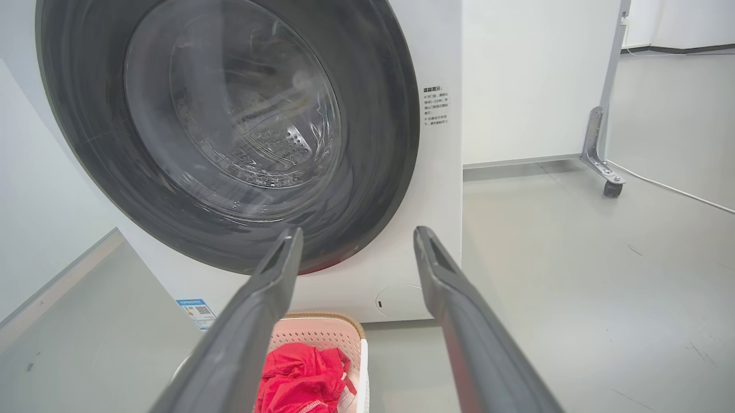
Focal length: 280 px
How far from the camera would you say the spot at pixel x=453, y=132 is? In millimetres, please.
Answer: 384 millimetres
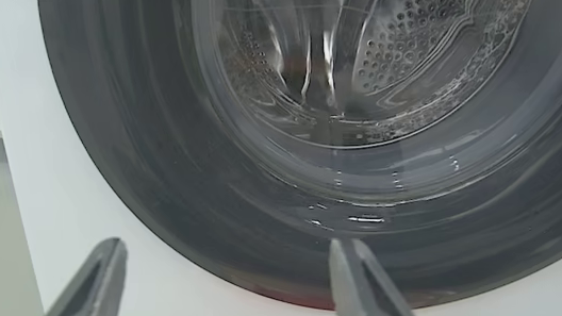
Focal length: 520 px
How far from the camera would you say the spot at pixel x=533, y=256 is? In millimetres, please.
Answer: 472 millimetres
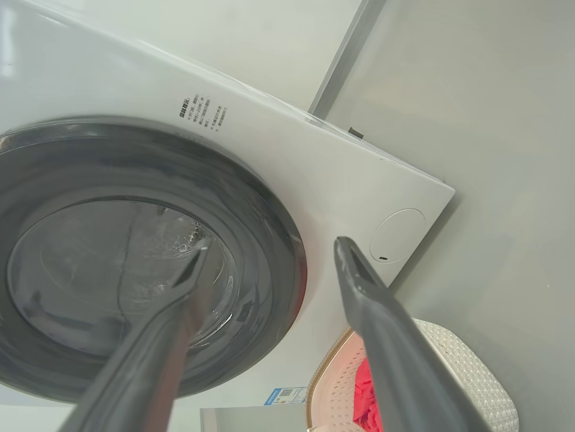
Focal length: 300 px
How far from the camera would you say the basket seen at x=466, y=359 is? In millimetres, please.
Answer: 396 millimetres
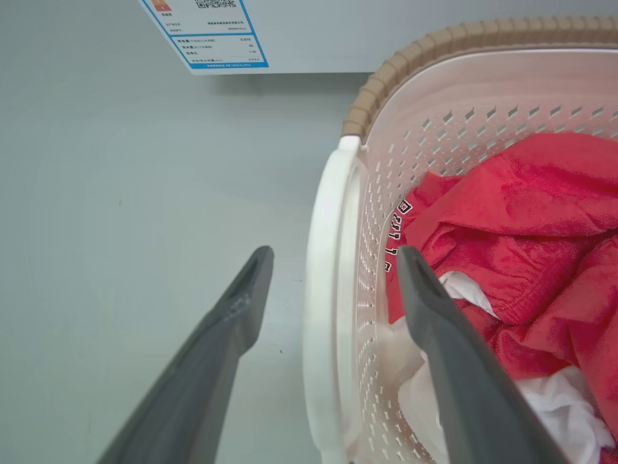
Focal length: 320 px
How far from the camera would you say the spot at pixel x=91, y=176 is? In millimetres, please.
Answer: 329 millimetres
